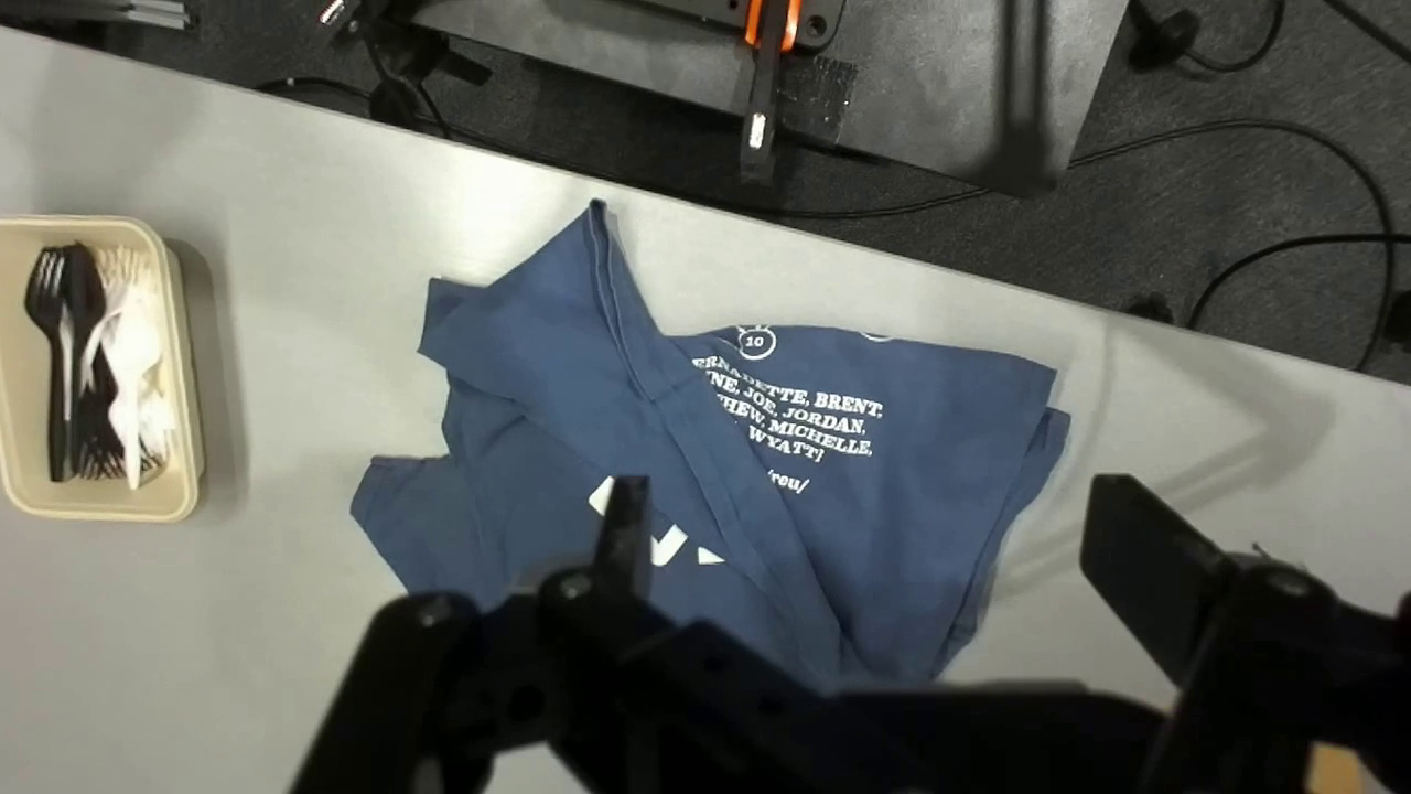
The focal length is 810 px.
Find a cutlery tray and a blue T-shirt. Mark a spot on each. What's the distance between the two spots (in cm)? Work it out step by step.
Cutlery tray: at (100, 499), depth ≈ 62.5 cm
Blue T-shirt: at (661, 441), depth ≈ 58.0 cm
Offset across the image ≈ 43.7 cm
Depth offset = 62.5 − 58.0 = 4.5 cm
Straight-line distance = √(offset across the image² + depth offset²) = √(43.7² + 4.5²) = 43.9 cm
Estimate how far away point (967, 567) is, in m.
0.581
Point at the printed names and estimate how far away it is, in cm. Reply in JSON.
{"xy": [799, 417], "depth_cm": 57.3}
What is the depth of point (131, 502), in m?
0.620
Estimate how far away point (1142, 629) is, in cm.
13.9
